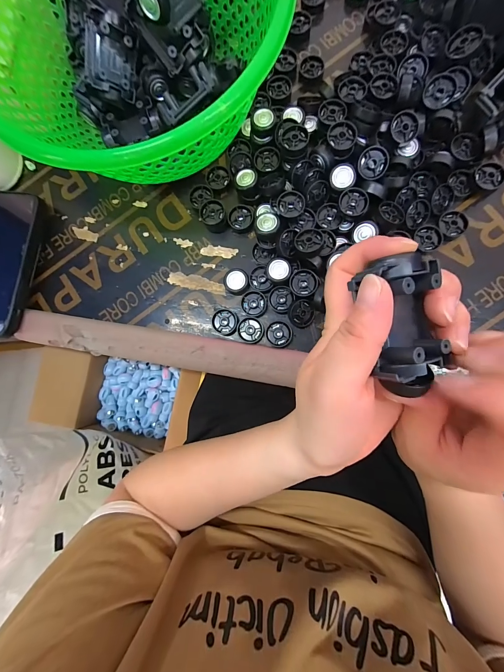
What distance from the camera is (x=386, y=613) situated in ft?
0.646

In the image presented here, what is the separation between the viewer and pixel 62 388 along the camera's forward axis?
2.670 feet

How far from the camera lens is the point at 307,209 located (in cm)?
25.2

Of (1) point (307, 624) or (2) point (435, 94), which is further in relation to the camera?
(2) point (435, 94)

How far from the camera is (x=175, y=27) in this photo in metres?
0.223

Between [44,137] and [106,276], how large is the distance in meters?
0.127

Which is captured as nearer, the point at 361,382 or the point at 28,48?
the point at 361,382

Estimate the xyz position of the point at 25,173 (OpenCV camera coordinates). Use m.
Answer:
(-0.251, -0.180, 0.307)

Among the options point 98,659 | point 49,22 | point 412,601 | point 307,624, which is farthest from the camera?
point 49,22

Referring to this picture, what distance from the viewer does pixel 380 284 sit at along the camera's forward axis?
0.384 ft

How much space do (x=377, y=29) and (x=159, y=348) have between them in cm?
37.7

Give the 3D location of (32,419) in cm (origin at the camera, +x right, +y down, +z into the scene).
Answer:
(-61.5, 23.5, 78.0)

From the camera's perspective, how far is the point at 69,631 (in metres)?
0.154

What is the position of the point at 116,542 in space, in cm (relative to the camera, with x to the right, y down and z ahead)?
(-10.4, 15.8, 21.3)

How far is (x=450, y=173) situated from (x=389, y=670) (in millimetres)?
365

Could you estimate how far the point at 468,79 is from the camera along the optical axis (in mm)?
231

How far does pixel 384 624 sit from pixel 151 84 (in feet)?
1.574

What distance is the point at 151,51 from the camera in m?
0.249

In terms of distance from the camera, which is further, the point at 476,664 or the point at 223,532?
the point at 223,532

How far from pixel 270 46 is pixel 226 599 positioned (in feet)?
1.238

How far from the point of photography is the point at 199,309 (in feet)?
0.898

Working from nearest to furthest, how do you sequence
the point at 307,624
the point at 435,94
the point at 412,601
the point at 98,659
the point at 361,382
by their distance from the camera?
the point at 361,382 < the point at 98,659 < the point at 307,624 < the point at 412,601 < the point at 435,94

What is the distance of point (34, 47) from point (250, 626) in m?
0.504
